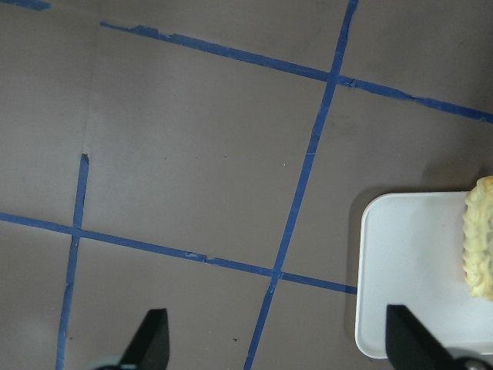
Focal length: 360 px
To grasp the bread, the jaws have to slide right.
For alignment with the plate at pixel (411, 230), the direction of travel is right.
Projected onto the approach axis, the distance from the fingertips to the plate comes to 26.4 centimetres.
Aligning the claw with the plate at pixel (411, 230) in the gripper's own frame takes 18.1 centimetres to the right and 2.6 centimetres down.
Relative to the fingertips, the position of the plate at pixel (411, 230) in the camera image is higher.
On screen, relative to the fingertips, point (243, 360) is lower.
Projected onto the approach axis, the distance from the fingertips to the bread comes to 22.4 centimetres.
